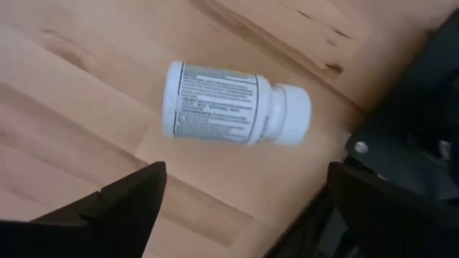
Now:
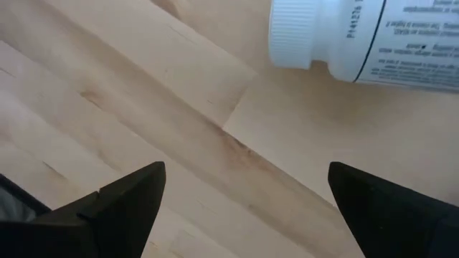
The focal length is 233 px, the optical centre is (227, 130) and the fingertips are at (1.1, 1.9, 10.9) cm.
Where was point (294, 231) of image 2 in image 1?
[201, 226]
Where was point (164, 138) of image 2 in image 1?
[82, 167]
